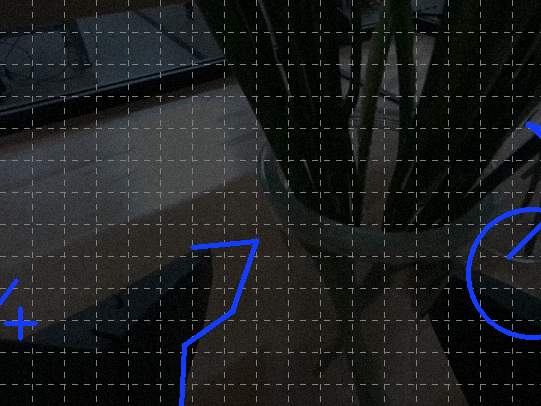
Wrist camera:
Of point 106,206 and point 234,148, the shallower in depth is point 106,206.
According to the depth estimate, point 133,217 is two hundred sixty-nine millimetres from the camera.
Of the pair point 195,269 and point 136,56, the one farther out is point 136,56.
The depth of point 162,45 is two thousand seven hundred thirty-six millimetres.
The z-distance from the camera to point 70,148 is three hundred forty-one millimetres.
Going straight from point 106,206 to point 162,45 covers two thousand eight hundred one millimetres.
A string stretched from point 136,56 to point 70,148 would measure two thousand five hundred forty-seven millimetres.
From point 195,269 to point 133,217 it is one hundred ninety-six millimetres.
